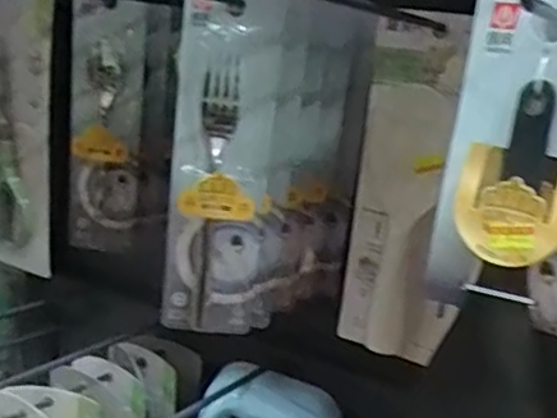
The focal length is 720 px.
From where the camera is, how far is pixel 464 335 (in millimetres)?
369

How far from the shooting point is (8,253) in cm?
69.3

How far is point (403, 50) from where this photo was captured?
0.526m

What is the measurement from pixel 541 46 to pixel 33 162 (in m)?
0.484

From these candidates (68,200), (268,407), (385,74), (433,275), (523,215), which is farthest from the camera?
(68,200)

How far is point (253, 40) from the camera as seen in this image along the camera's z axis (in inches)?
18.27

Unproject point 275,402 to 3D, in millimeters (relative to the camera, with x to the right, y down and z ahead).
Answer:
(-3, 166, 613)

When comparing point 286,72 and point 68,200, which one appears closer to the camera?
point 286,72

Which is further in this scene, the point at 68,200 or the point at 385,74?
the point at 68,200

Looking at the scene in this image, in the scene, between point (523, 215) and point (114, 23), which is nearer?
point (523, 215)

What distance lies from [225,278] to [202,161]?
0.084 meters

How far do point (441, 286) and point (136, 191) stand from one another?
1.219ft

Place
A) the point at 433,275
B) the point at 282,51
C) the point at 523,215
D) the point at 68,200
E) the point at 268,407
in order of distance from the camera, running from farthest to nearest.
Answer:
the point at 68,200
the point at 268,407
the point at 282,51
the point at 433,275
the point at 523,215

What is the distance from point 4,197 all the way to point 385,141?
38.8cm

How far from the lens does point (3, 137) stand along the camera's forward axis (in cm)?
68.2

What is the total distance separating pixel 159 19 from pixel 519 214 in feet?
1.326

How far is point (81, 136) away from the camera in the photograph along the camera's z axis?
635mm

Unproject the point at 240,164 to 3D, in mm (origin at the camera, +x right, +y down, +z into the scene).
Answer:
(-26, -31, 491)

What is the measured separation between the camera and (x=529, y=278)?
1.160ft

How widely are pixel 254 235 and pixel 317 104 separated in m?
0.109

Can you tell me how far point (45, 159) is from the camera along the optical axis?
0.669 meters

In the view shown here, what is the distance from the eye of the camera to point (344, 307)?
60.1 cm

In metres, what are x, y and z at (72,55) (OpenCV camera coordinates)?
(-0.186, -0.138, 0.649)
